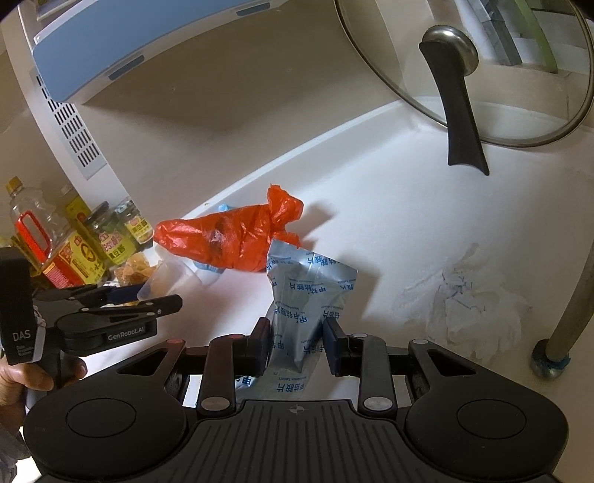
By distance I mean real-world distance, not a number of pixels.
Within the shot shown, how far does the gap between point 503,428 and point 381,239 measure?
0.228 m

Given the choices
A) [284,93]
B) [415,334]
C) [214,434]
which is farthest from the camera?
[284,93]

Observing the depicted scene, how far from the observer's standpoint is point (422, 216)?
0.841ft

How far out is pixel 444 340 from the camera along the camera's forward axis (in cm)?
14.1

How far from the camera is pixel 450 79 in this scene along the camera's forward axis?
20.8 centimetres

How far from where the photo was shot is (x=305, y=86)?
33.3 cm

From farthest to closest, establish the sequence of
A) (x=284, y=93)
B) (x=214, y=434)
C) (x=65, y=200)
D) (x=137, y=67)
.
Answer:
1. (x=65, y=200)
2. (x=284, y=93)
3. (x=137, y=67)
4. (x=214, y=434)

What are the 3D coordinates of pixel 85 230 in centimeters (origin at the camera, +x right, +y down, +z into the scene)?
(-40.8, -5.1, 42.6)

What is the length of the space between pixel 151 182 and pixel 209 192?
0.256ft

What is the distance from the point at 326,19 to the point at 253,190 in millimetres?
282

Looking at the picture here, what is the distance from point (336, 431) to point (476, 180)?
0.319m

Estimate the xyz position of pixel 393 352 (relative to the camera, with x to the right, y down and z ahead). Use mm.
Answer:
(33, 32, 86)

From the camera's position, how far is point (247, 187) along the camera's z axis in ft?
1.148

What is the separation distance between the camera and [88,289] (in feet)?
0.779

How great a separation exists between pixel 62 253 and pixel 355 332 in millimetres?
491

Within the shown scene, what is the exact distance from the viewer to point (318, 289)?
0.455ft

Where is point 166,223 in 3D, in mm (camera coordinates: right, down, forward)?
(-135, -35, 270)

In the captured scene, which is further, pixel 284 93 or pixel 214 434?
pixel 284 93

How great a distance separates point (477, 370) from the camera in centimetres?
6.2

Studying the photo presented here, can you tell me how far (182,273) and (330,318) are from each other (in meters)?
0.277

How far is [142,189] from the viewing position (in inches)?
11.90

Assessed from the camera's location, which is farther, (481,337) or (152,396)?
(481,337)

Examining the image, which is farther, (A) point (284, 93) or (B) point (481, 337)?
(A) point (284, 93)
